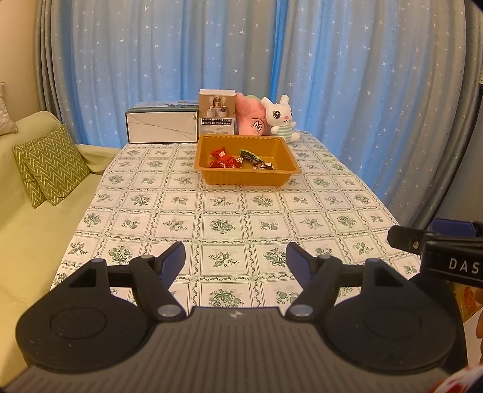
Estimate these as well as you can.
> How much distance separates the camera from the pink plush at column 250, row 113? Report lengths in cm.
I'd estimate 81.8 cm.
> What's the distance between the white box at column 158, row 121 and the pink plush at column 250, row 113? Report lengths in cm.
Best guess: 34.4 cm.
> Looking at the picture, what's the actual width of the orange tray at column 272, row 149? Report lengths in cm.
I'd put it at 27.4 cm.
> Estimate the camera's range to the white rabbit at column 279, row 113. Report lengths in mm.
It's about 790 mm away.
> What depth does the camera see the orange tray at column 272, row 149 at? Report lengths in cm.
Maybe 73.2 cm.
